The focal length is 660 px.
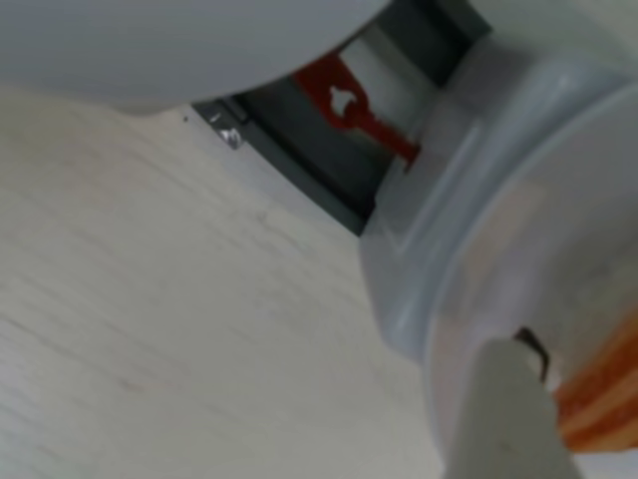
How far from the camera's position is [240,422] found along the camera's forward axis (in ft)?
0.835

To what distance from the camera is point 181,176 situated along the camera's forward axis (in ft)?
0.687

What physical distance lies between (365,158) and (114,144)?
0.264 feet

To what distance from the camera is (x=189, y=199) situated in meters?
0.213

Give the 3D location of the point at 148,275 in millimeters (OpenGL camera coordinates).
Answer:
(-66, -13, -219)

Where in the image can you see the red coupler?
(351, 105)

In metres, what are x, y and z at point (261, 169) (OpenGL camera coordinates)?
(-0.026, 0.022, -0.216)

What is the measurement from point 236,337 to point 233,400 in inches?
1.12

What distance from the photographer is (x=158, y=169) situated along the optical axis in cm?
20.7

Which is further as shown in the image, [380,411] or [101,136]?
[380,411]

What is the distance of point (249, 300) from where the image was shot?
234 mm

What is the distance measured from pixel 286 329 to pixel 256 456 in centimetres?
6.0

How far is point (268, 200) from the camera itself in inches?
8.70

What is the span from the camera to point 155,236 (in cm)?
21.4

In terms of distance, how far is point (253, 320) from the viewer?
23.7 cm

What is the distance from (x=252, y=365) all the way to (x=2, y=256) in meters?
0.096
